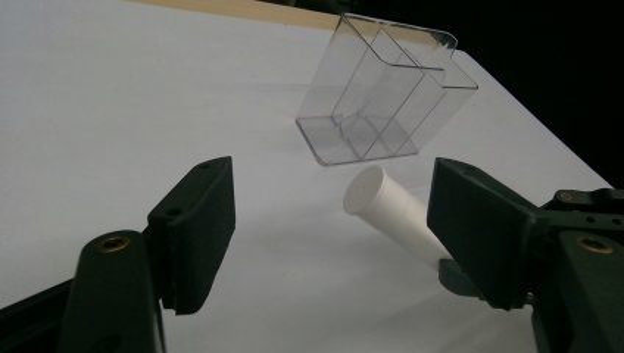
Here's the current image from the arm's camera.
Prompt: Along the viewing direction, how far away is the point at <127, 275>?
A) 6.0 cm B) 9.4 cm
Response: A

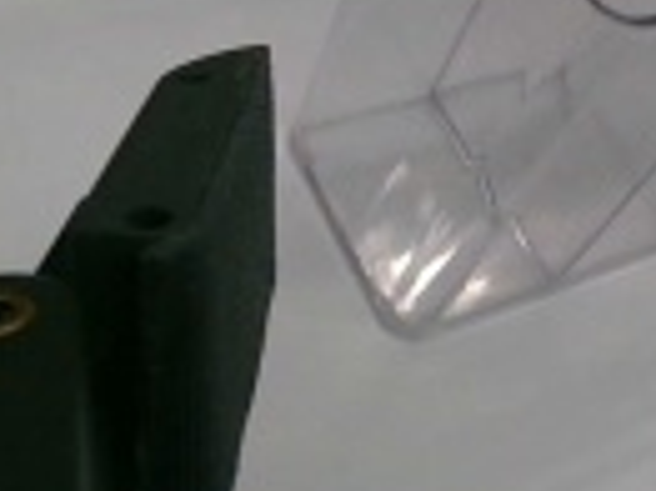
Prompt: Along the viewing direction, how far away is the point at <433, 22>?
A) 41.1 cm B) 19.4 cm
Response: B

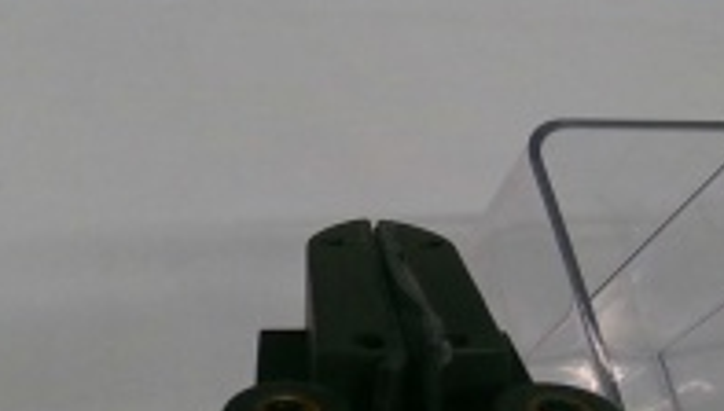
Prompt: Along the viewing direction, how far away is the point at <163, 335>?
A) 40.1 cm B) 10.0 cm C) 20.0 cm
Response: C

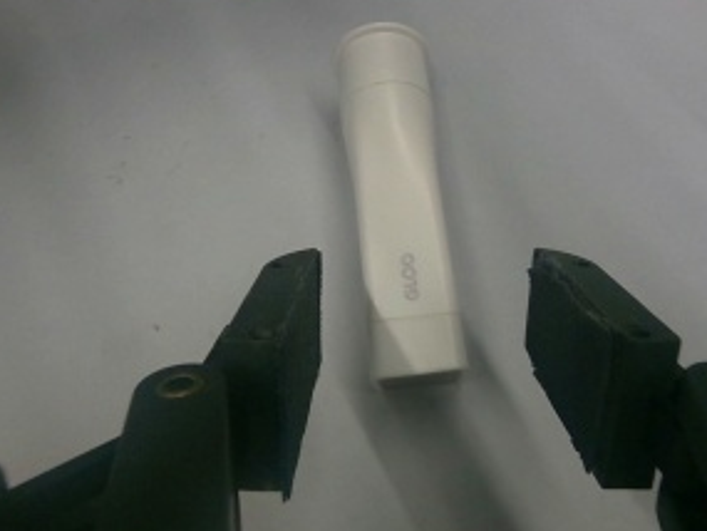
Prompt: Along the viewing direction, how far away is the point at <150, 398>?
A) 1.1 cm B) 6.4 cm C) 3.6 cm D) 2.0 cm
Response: B

